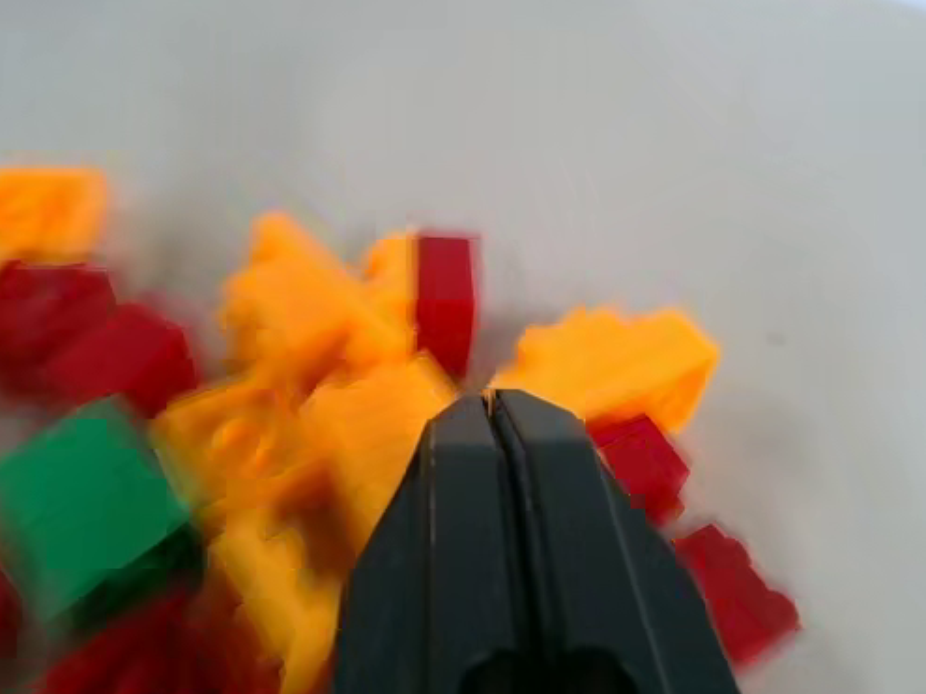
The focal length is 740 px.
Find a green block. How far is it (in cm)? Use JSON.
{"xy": [94, 532], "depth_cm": 12.3}
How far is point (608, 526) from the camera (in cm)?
6.5
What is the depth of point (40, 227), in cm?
18.1
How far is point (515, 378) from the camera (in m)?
0.145
